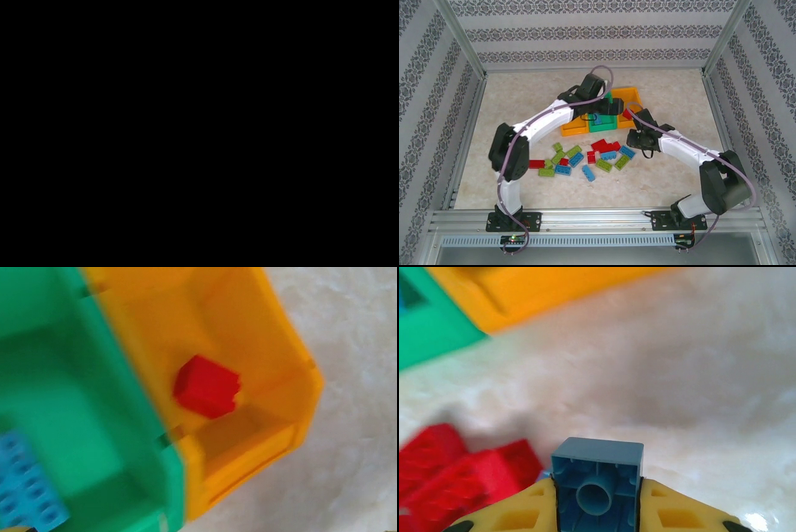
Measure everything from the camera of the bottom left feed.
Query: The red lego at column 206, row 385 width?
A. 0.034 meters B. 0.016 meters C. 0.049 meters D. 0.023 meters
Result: C. 0.049 meters
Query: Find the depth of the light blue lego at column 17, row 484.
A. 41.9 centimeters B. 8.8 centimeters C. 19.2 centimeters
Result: C. 19.2 centimeters
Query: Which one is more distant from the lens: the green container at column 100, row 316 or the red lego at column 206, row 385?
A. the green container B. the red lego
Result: B. the red lego
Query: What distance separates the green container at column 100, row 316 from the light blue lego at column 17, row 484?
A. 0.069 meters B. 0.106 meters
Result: B. 0.106 meters
